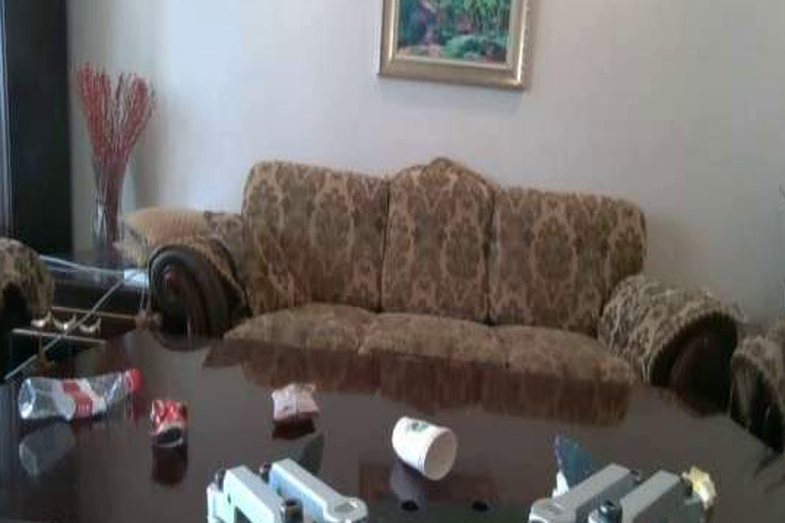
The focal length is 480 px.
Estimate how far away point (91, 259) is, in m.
2.389
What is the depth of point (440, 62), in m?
2.617
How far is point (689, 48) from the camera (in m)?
2.555
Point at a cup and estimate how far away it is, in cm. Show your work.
Location: (426, 444)
Opposite edges: (392, 439), (453, 458)
Size in pixels = sqrt((453 - 392)^2 + (458 - 439)^2) = 64 px
Real size: about 11.5 cm
Distance = focal length * real size / size in pixels = 480 * 11.5 / 64 = 86.2 cm
